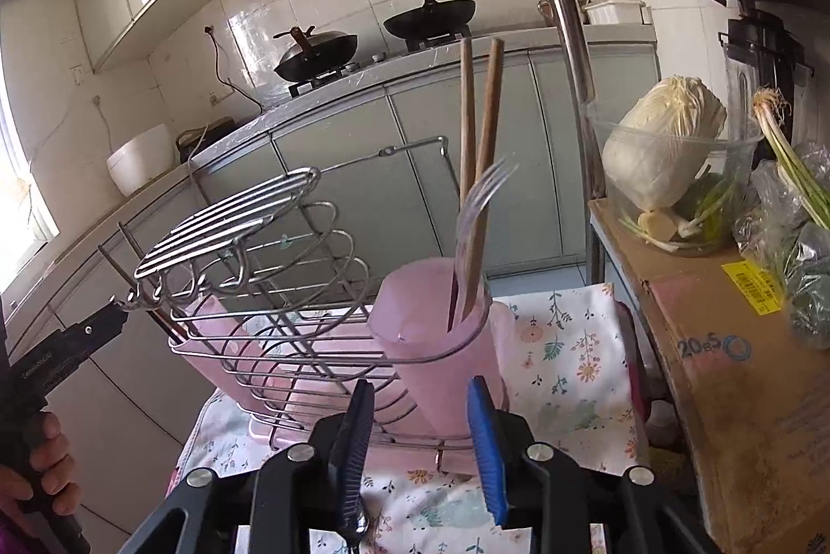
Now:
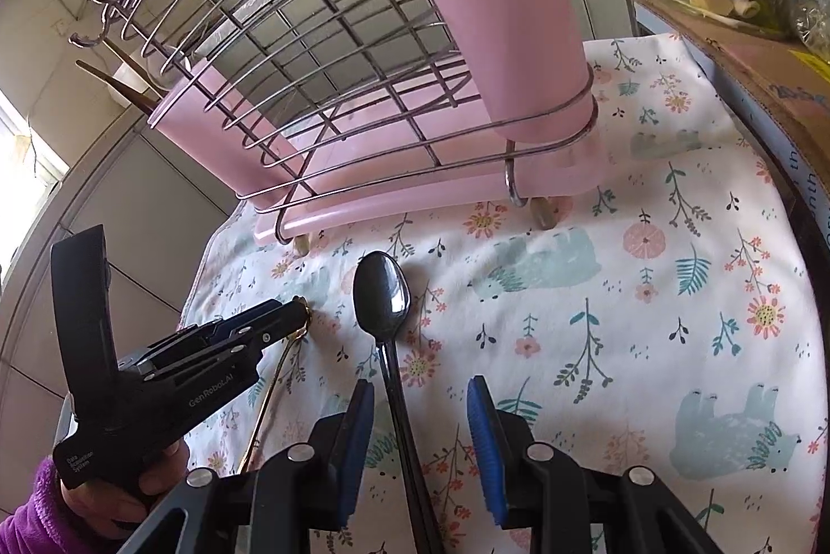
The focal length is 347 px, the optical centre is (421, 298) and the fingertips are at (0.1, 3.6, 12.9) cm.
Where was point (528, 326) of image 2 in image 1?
[441, 549]
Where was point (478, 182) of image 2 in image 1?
[418, 455]
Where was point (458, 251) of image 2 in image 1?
[402, 490]
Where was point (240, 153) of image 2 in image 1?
[242, 386]
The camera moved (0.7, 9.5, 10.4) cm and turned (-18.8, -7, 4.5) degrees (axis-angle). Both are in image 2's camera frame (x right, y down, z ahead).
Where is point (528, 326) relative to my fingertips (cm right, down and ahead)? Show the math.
In image 1: (441, 549)
Lens distortion: too large to triangulate
Depth by eye ≈ 15.4 cm
Right of the camera ≈ 5.0 cm
Down from the camera ≈ 1.3 cm
From the fingertips = (right, down, depth) - fingertips = (5.0, 1.3, 15.4) - (0.1, 3.6, 12.9) = (4.9, -2.3, 2.5) cm
Would closing now pinch that exact spot? no
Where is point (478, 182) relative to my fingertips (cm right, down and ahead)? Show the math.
In image 1: (418, 455)
Lens distortion: too large to triangulate
Depth by eye ≈ 16.9 cm
Right of the camera ≈ 2.9 cm
Down from the camera ≈ -5.9 cm
From the fingertips = (right, down, depth) - fingertips = (2.9, -5.9, 16.9) - (0.1, 3.6, 12.9) = (2.8, -9.5, 4.0) cm
Would closing now pinch that exact spot? no
